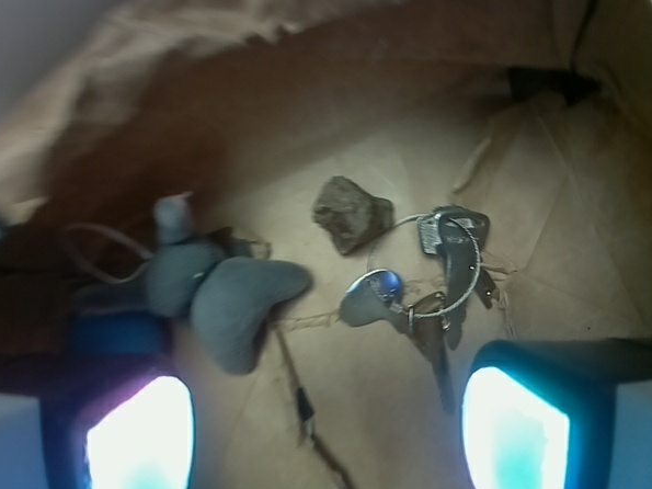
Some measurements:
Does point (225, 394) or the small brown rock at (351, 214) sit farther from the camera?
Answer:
point (225, 394)
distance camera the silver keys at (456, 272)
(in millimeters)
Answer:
162
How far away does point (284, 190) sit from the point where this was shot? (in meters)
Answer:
0.182
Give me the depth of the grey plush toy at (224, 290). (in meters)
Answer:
0.146
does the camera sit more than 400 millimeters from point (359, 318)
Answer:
no
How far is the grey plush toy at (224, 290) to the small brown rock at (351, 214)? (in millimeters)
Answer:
60
